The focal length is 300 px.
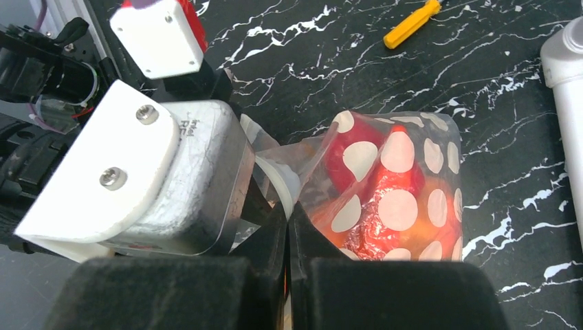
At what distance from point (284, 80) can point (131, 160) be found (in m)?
0.321

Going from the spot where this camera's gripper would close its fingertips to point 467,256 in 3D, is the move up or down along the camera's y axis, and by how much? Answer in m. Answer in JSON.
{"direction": "down", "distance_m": 0.075}

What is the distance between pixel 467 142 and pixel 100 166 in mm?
341

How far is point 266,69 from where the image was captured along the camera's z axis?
38.1 cm

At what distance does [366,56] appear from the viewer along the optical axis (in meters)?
0.351

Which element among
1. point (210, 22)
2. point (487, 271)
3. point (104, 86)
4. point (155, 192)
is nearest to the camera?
point (155, 192)

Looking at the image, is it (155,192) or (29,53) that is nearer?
(155,192)

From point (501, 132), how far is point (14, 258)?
0.701 m

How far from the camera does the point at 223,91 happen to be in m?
0.097

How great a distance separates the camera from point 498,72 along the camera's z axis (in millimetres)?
316

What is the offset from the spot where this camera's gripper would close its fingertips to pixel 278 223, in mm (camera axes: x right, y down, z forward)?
(-3, 2, -38)

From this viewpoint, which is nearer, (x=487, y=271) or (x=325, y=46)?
(x=487, y=271)

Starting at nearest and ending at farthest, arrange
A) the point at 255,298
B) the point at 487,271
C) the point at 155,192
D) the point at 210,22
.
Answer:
the point at 255,298, the point at 155,192, the point at 487,271, the point at 210,22

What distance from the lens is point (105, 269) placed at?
34 millimetres

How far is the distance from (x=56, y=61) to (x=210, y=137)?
1.350 ft

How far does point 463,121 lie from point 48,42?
49.0cm

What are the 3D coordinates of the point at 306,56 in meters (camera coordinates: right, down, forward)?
(0.019, -0.138, 0.369)

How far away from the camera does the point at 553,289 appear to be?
29.2 cm

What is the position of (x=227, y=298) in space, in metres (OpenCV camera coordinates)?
(-0.007, 0.014, 0.032)

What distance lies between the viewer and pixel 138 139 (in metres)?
0.076

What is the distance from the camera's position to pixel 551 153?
0.982 feet

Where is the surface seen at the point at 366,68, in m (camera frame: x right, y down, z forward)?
(0.088, -0.117, 0.350)

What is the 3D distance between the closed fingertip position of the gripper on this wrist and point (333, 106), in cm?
23.3

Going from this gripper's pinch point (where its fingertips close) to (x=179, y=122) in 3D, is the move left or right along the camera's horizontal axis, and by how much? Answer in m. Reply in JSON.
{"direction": "left", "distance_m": 0.029}

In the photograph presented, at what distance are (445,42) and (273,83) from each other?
20.3 cm

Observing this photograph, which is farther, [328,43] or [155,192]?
[328,43]

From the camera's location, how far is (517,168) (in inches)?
12.04
